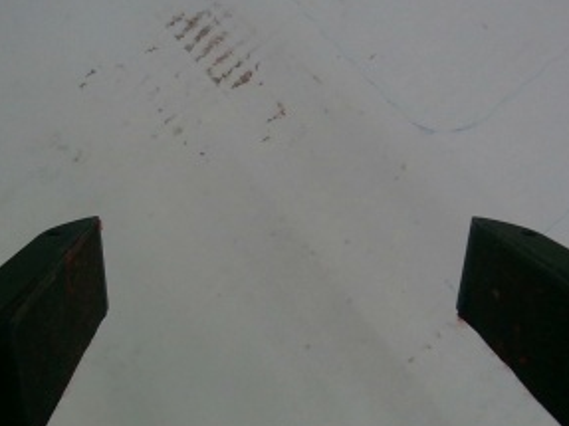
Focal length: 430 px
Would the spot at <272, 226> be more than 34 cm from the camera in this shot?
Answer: no
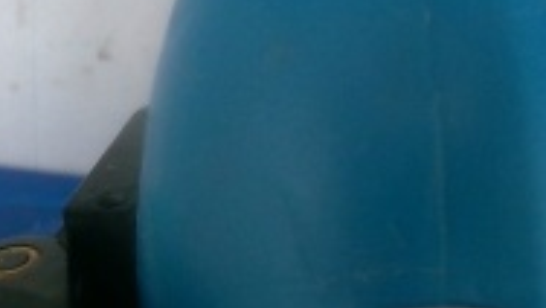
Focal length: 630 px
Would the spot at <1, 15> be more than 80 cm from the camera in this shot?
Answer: no
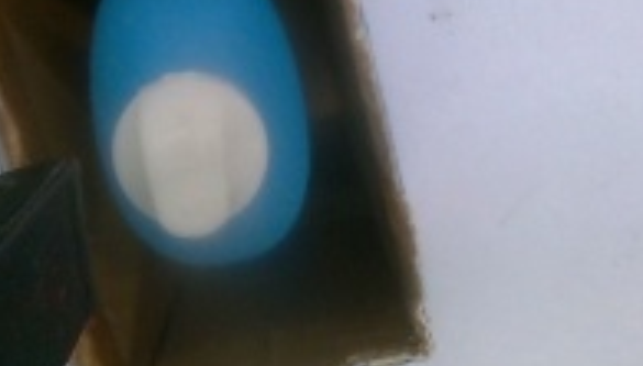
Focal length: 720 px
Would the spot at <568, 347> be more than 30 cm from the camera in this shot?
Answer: yes
